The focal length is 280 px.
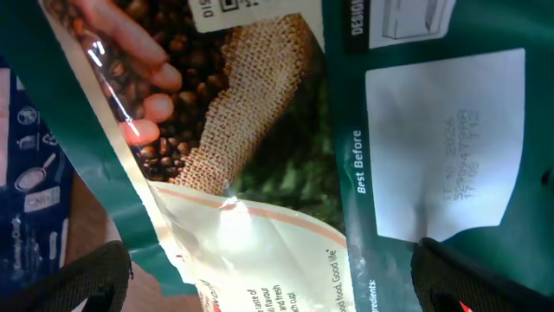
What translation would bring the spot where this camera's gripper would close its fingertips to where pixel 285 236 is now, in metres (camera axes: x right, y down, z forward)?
(0.004, -0.005, 0.007)

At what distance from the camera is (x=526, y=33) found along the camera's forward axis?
2.94 inches

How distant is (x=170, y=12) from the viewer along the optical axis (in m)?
0.067

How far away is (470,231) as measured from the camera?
9.8 centimetres

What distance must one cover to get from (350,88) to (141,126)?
0.200ft

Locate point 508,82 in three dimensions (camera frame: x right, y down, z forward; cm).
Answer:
(6.6, -2.1, 7.9)

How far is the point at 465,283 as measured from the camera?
71 mm

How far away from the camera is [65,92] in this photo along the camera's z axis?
108 mm

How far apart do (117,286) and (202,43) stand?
0.077 metres

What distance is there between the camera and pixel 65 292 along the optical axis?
6.6 centimetres

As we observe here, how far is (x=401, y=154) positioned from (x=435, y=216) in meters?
0.027

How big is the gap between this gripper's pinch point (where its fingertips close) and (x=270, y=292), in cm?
2.9

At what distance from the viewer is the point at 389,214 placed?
9.9 centimetres

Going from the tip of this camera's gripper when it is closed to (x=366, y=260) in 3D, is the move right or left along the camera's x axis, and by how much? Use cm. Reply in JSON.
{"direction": "right", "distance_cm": 3.5}

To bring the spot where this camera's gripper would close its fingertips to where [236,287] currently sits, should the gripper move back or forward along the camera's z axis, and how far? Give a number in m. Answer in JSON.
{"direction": "forward", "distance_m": 0.018}

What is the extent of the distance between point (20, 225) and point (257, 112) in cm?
20.1

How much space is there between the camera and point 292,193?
0.308 ft

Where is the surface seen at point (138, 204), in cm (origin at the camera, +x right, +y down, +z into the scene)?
(-6.9, 2.4, 13.7)

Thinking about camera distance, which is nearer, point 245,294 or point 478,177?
point 478,177

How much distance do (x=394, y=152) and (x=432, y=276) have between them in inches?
1.54

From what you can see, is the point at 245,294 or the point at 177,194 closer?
the point at 177,194

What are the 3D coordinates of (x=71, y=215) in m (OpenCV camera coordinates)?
(-0.162, 0.046, 0.218)

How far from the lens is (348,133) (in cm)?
8.8

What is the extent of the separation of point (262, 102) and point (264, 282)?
72 mm
